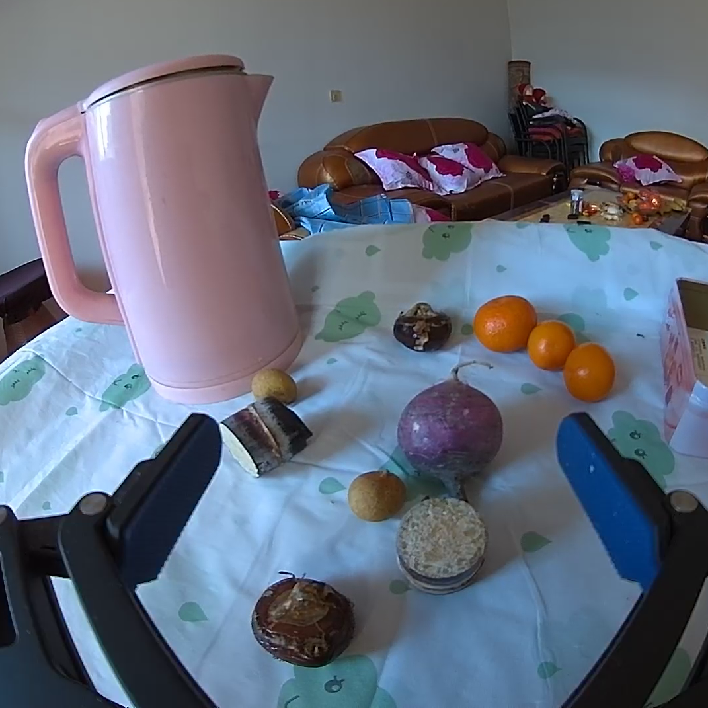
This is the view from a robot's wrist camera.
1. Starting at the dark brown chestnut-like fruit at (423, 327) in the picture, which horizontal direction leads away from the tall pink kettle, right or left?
right
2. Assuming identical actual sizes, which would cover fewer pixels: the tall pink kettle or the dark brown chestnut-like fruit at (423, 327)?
the dark brown chestnut-like fruit
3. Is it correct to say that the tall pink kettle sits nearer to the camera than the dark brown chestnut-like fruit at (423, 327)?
yes
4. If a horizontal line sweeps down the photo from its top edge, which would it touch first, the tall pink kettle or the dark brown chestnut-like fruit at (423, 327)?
the tall pink kettle
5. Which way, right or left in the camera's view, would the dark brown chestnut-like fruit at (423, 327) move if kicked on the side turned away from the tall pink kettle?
left
